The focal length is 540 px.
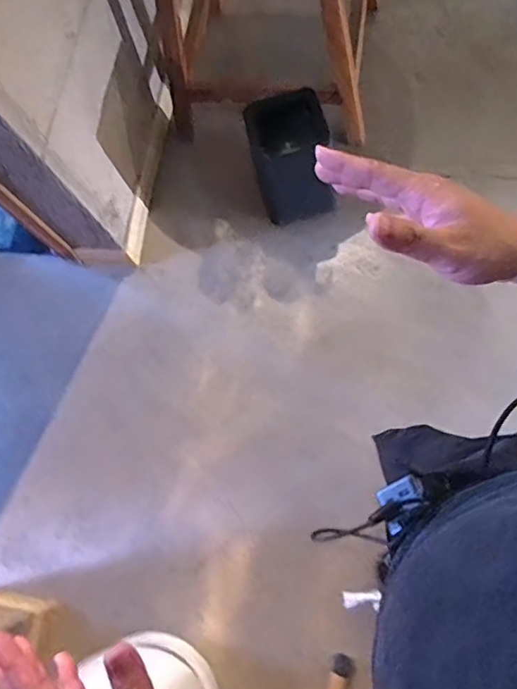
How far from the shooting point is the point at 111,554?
1450 millimetres

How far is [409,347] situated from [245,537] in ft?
2.241

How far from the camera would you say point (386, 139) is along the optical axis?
1876 millimetres

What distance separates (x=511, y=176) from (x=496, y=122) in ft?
0.666

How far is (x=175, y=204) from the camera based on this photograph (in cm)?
186.1

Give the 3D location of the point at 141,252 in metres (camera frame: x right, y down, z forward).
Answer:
(-0.373, -0.300, 1.767)

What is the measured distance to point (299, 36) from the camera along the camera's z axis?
1913mm

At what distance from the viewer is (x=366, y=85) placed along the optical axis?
1.851 meters

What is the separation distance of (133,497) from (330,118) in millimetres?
1286

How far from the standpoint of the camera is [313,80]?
1.993 meters

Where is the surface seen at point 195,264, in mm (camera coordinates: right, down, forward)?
(-202, -263, 1765)

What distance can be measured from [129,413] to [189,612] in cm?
54.6

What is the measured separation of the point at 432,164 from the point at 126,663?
1863 millimetres

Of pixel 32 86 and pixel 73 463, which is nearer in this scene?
pixel 32 86

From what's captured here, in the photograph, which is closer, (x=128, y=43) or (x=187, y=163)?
(x=128, y=43)

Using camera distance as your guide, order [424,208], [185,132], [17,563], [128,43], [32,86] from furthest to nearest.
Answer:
[185,132] → [128,43] → [17,563] → [32,86] → [424,208]

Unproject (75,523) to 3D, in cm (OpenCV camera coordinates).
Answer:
(-48.3, 47.5, 150.1)

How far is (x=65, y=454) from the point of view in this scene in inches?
61.91

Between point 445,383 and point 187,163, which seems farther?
point 187,163

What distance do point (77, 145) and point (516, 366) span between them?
1296mm

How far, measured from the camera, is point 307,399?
61.80 inches

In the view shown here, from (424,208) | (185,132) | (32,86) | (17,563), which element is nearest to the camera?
(424,208)

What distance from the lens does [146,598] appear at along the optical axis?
1408mm
